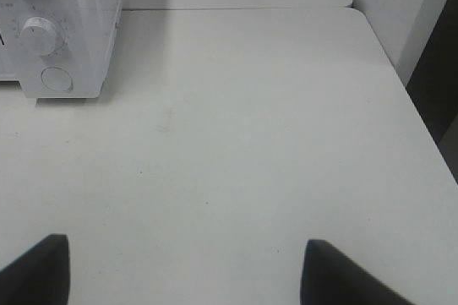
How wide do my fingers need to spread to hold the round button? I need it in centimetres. about 3.4 centimeters
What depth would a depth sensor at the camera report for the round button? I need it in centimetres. about 49.3 centimeters
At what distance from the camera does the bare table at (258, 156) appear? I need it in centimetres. about 45.9 centimeters
